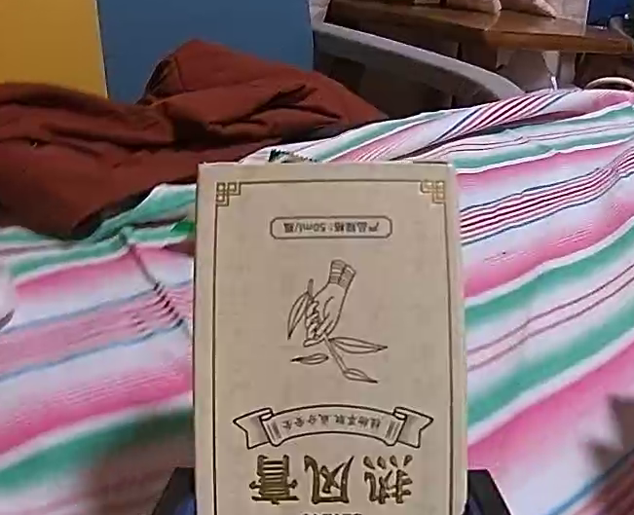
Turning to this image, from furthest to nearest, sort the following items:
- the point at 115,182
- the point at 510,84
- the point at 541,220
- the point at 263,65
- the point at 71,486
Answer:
the point at 510,84 → the point at 263,65 → the point at 541,220 → the point at 115,182 → the point at 71,486

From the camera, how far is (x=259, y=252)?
113mm

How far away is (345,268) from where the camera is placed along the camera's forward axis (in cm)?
11.3

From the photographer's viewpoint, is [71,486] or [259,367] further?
[71,486]

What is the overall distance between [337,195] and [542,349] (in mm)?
164

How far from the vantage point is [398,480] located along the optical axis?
103 mm

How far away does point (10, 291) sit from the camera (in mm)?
236

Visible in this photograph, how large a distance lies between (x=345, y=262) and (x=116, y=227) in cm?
22.1

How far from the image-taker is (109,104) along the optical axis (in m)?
0.372

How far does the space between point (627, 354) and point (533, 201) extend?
0.525ft

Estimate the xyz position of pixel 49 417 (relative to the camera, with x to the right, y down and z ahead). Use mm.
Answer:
(-95, 54, 191)

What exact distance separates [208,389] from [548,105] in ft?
1.703

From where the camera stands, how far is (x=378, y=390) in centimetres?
10.7

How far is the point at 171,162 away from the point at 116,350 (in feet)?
0.525

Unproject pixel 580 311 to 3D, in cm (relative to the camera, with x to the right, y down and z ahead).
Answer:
(12.7, 2.4, 26.9)

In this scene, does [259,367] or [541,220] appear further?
[541,220]

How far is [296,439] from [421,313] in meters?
0.033

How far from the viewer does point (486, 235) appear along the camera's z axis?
0.332 meters

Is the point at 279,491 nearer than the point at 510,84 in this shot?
Yes

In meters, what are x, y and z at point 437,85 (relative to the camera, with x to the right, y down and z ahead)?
(0.167, -0.245, 0.807)

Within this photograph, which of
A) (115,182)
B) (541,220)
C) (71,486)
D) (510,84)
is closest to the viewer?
(71,486)

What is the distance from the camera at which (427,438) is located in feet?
0.346

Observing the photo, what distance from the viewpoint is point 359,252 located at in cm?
11.4
